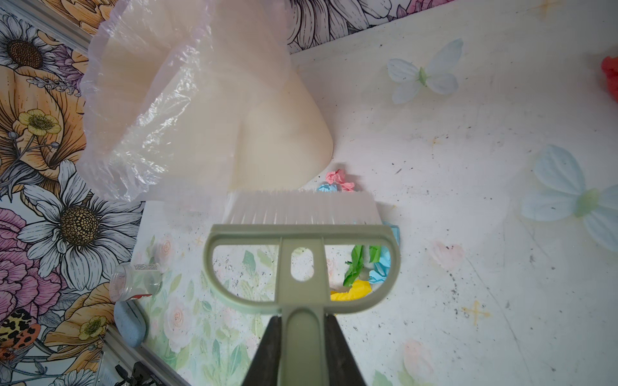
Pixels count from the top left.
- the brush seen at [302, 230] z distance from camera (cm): 12.5
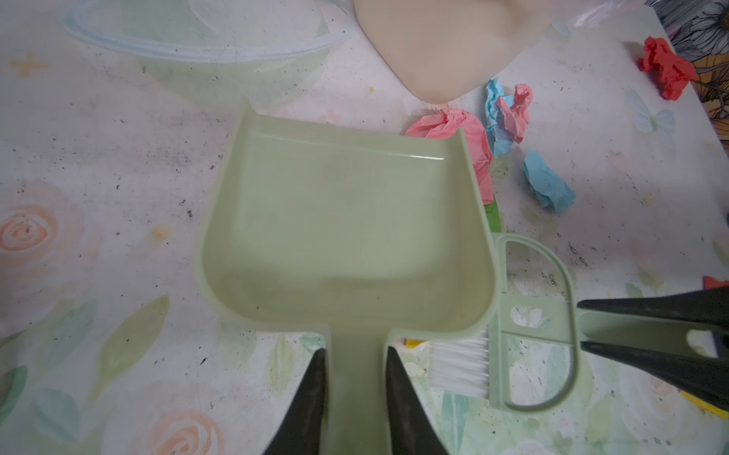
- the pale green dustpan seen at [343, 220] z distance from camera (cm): 13.0
